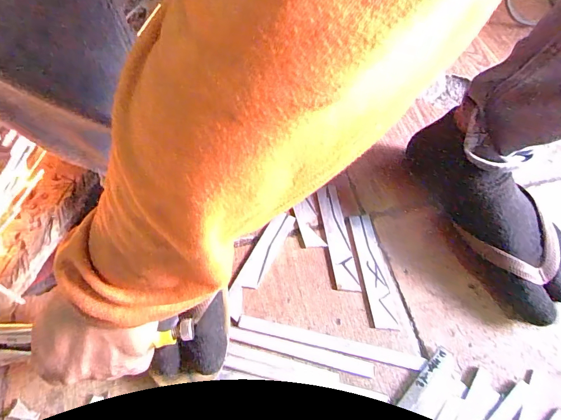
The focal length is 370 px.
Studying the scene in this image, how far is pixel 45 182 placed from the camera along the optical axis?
0.404m

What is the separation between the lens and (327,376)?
13.79 inches

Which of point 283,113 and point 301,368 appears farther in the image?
point 301,368

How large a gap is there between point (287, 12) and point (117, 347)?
259 mm

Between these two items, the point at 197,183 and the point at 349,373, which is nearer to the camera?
the point at 197,183

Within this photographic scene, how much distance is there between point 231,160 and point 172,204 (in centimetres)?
3.6

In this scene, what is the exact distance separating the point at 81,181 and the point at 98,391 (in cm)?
21.9

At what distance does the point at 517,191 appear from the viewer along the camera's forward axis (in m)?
0.381

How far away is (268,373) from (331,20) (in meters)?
0.335

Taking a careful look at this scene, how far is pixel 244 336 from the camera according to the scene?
0.366 m

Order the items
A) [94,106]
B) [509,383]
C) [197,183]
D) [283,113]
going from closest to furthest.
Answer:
[283,113]
[197,183]
[94,106]
[509,383]

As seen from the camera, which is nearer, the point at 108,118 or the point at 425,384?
the point at 108,118

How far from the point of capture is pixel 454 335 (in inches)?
14.48

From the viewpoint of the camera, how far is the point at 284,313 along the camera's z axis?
380 mm

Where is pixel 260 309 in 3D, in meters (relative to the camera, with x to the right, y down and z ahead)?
(-0.020, 0.103, 0.383)

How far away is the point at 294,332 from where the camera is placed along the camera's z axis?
371 mm

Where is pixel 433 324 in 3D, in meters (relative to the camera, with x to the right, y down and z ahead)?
(0.154, 0.115, 0.374)

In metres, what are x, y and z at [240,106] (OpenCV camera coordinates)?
(-0.011, -0.028, 0.101)

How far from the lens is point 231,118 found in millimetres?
104

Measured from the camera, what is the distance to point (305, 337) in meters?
0.369

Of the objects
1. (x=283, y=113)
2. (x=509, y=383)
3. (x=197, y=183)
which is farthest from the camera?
(x=509, y=383)

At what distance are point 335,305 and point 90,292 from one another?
0.241m
